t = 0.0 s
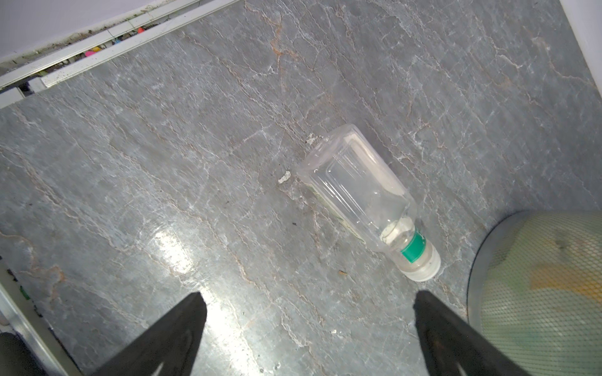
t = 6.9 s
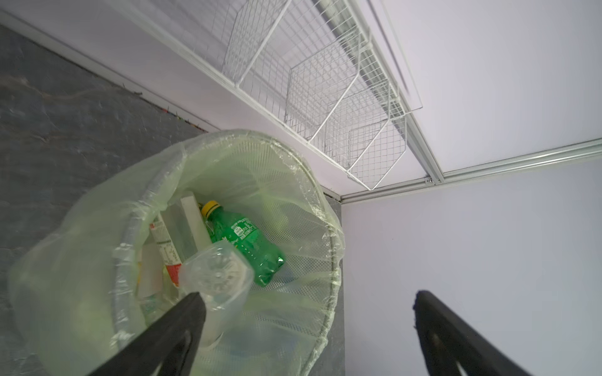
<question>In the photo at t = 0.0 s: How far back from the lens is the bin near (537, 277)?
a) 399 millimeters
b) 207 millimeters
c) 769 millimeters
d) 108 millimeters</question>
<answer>b</answer>
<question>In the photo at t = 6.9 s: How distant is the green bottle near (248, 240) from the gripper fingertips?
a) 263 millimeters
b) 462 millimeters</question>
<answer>a</answer>
